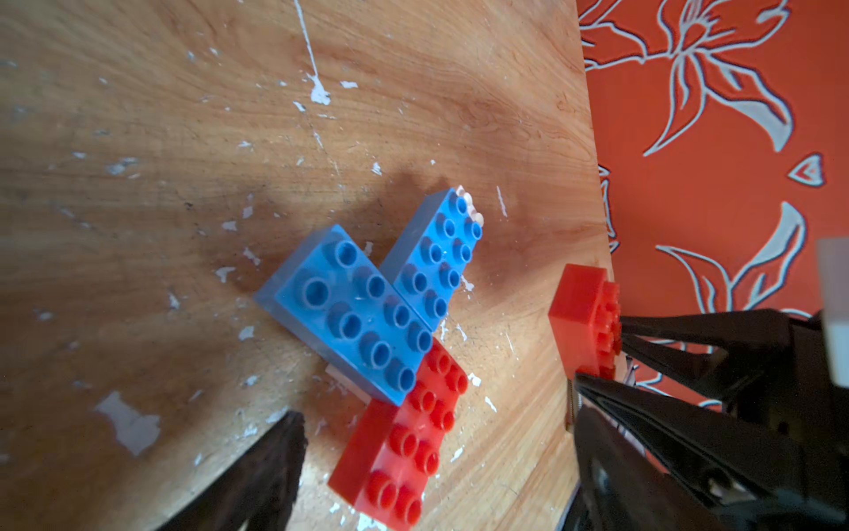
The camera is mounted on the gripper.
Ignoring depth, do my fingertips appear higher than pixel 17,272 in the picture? No
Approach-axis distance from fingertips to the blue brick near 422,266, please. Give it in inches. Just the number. 2.1
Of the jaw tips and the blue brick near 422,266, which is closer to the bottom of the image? The jaw tips
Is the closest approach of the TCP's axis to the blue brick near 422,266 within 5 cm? Yes
